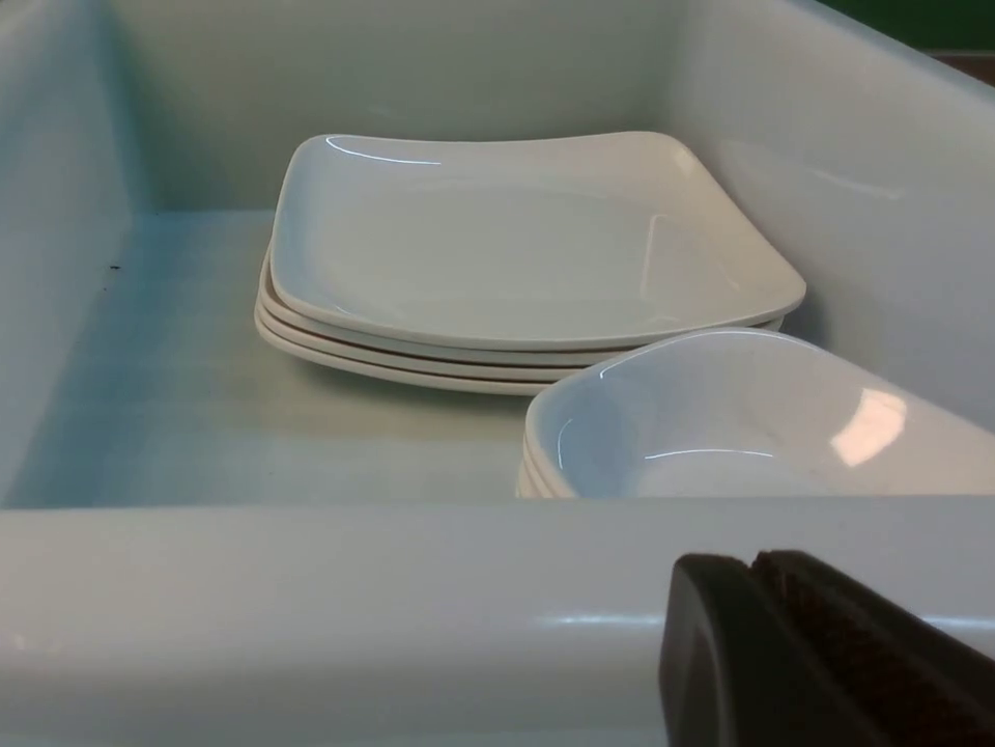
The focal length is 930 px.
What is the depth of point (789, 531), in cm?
13.8
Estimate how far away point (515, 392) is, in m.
0.396
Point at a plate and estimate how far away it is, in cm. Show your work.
Location: (537, 245)
Endpoints: (272, 245), (765, 240)
Size in pixels = sqrt((765 - 272)**2 + (245 - 240)**2) = 493 px
Physical size ~ 23.4 cm
Depth = focal length * physical size / size in pixels = 930 * 23.4 / 493 = 44.1 cm
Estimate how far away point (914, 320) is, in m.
0.351
